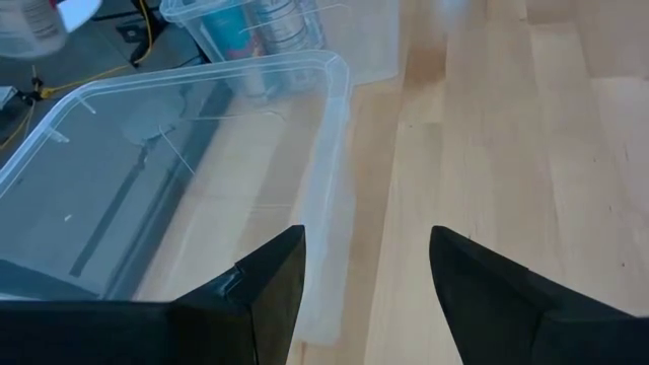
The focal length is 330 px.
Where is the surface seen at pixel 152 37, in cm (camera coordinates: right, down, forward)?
(-137.5, -117.3, 255.9)

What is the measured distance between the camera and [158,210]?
379 mm

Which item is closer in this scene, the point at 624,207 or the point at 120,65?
the point at 624,207

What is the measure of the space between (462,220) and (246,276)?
257 mm

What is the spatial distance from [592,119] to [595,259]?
0.466ft

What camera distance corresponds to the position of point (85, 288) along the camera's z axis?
314 millimetres

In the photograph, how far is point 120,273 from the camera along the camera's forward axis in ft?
1.128

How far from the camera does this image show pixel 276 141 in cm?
40.0

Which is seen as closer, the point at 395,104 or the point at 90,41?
the point at 395,104

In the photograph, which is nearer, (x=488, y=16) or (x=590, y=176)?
(x=590, y=176)

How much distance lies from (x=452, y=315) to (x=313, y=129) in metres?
0.327

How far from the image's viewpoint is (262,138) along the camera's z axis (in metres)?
0.409

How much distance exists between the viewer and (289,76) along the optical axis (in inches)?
9.79

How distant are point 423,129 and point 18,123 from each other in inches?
126.01

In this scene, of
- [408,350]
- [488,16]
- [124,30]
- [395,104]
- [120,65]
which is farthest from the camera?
[124,30]

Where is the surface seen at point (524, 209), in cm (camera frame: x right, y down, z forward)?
(16.9, 2.0, 27.8)

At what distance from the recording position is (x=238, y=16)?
0.339 metres

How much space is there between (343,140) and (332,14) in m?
0.214

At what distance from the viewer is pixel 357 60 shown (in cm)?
39.4

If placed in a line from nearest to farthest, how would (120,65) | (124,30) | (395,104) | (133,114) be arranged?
(133,114)
(395,104)
(120,65)
(124,30)

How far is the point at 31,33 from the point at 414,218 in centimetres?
32.6

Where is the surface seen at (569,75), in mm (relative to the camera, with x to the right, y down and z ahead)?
(254, -116, 340)

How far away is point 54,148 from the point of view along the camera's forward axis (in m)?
0.265
